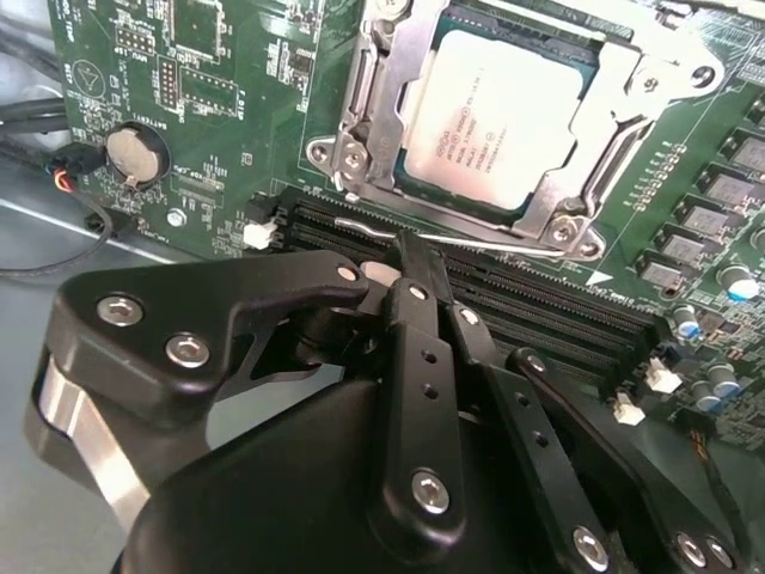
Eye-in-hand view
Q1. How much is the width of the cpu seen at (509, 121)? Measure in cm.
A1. About 4.4 cm

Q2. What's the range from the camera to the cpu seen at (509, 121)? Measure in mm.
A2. About 132 mm

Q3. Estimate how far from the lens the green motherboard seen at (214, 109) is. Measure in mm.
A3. About 159 mm

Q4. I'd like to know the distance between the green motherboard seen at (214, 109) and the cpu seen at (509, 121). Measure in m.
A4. About 0.097 m

